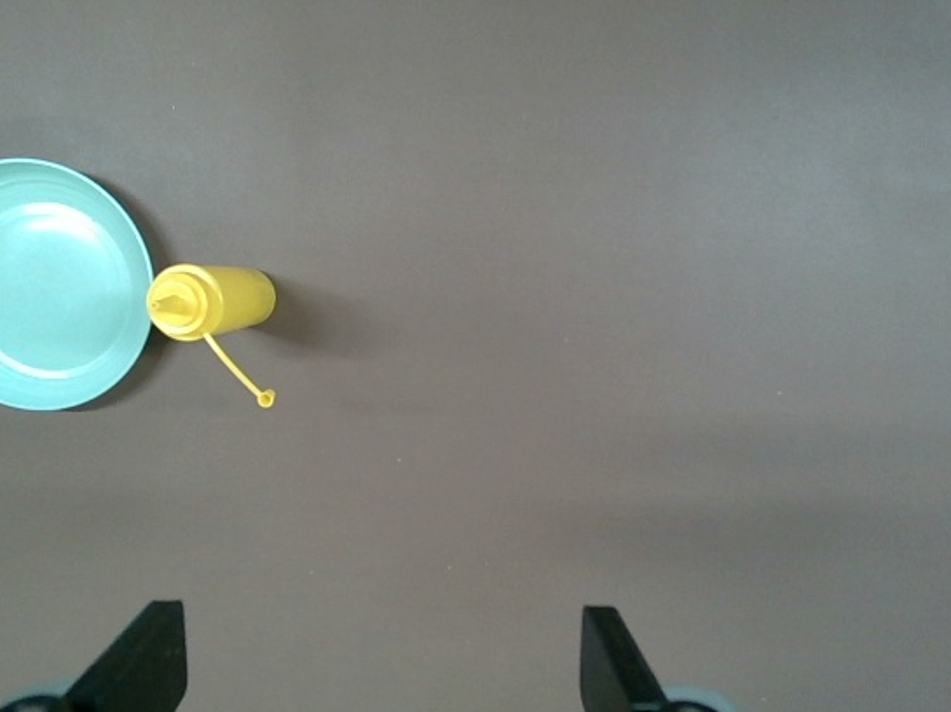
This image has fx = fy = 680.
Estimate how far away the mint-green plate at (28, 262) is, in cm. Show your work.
Physical span ≈ 19.9 cm
Edge pixels: (28, 159), (28, 409)
Span in pixels = 409 − 159 = 250 px
Depth = focal length × physical span / span in pixels = 680 × 19.9 / 250 = 54.1 cm
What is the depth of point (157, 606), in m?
0.144
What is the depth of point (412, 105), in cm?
52.9
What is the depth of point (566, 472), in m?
0.572
